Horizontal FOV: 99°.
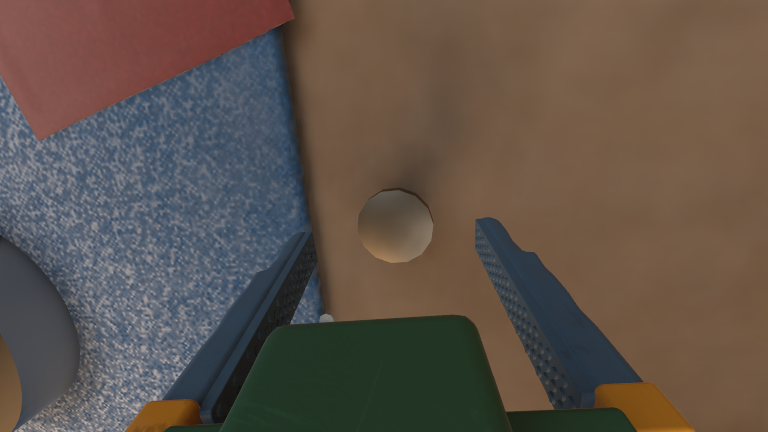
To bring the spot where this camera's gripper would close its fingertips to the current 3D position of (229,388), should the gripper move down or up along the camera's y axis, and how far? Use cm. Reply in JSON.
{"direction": "down", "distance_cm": 3.1}

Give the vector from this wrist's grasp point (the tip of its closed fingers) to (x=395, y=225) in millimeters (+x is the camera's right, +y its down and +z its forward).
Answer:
(1, -7, 17)

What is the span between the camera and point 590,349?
0.261 ft

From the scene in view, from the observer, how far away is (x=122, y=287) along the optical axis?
0.274 meters

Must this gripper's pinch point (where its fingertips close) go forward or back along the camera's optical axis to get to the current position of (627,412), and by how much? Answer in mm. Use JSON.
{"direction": "back", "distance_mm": 105}

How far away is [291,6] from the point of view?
20.9cm

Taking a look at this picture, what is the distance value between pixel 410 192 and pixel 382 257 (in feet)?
0.137

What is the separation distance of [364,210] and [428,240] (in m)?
0.040

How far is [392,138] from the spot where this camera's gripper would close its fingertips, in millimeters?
85

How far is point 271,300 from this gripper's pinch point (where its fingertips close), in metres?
0.072

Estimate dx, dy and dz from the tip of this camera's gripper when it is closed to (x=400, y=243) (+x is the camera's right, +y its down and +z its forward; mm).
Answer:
(4, 3, 21)

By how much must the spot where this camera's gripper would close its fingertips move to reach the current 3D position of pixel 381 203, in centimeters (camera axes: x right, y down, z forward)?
(-0.6, -1.9, 1.7)

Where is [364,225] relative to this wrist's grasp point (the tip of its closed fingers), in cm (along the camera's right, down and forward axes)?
(-1.6, -0.7, 2.3)

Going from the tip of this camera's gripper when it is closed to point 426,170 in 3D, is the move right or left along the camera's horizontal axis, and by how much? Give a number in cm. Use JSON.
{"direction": "right", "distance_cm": 2.4}

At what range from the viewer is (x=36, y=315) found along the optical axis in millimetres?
267

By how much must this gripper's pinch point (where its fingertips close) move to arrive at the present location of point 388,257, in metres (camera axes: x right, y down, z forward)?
(-0.002, 0.012, 0.026)

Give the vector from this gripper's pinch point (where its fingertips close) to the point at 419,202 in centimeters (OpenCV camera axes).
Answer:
(1.5, -2.0, 1.5)

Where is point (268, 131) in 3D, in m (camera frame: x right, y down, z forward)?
(-0.077, -0.056, 0.220)

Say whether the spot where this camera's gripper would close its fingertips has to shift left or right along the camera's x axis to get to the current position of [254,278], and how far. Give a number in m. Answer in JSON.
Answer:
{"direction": "left", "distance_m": 0.055}

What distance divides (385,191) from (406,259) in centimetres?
4.2
